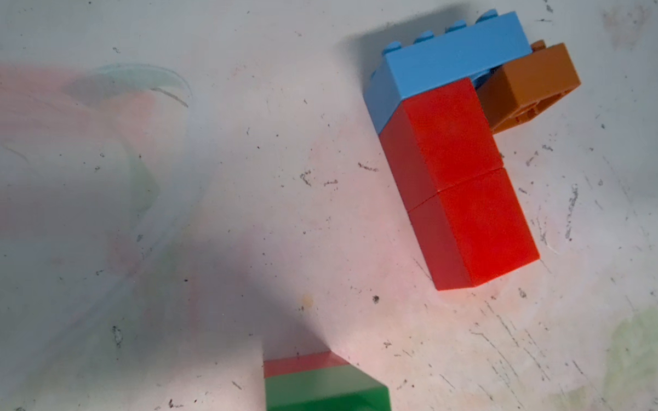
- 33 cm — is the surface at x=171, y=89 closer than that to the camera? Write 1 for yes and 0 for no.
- 1
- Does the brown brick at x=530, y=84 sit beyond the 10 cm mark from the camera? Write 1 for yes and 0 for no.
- 1
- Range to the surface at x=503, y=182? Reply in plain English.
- The surface at x=503, y=182 appears at a camera distance of 15.8 cm.
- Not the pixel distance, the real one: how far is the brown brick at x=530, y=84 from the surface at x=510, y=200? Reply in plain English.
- The actual distance between the brown brick at x=530, y=84 and the surface at x=510, y=200 is close to 4.9 cm.
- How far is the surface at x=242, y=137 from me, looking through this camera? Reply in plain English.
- The estimated depth of the surface at x=242, y=137 from the camera is 17.6 cm.
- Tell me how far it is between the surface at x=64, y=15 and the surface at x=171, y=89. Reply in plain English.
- Measured in 3D, the distance from the surface at x=64, y=15 to the surface at x=171, y=89 is 5.7 cm.
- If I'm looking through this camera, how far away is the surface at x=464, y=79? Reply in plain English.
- Looking through the camera, the surface at x=464, y=79 is about 16.6 cm away.
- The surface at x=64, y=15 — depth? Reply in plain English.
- Along the camera's viewing axis, the surface at x=64, y=15 is 17.4 cm out.
